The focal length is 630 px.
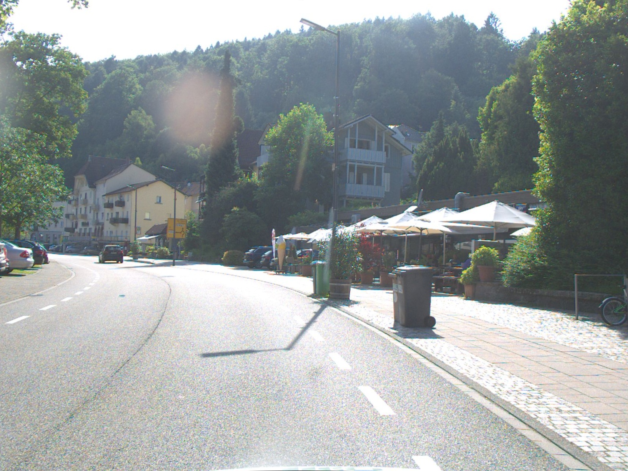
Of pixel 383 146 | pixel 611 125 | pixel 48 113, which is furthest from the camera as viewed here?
pixel 383 146

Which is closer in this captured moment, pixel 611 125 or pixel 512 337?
pixel 512 337

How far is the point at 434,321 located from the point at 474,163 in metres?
46.1

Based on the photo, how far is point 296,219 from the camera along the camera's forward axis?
51695 mm

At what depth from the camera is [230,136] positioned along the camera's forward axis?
69.2 m

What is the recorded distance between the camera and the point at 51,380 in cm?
665

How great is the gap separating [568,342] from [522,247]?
8.24m

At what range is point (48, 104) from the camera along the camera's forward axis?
194ft

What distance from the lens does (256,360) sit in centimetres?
807

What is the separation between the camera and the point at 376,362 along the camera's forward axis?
7992 mm

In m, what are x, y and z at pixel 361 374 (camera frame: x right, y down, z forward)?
(0.55, 1.53, 7.36)

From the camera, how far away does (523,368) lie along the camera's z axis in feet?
25.2

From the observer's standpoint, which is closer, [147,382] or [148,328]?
[147,382]

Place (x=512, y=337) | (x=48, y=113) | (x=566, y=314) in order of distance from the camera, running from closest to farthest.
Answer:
(x=512, y=337), (x=566, y=314), (x=48, y=113)

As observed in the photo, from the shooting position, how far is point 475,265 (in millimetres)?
18302

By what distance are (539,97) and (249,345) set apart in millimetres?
10992

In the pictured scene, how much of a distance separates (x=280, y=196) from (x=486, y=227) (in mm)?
33971

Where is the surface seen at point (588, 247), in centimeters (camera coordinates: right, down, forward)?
(672, 28, 1569)

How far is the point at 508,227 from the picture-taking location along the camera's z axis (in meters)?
23.6

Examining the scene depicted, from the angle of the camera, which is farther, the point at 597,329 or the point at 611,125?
the point at 611,125

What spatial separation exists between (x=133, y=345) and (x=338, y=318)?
15.3 ft

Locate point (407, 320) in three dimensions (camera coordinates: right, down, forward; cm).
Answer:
(167, 146, 1141)

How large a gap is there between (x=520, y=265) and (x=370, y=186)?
1757 inches
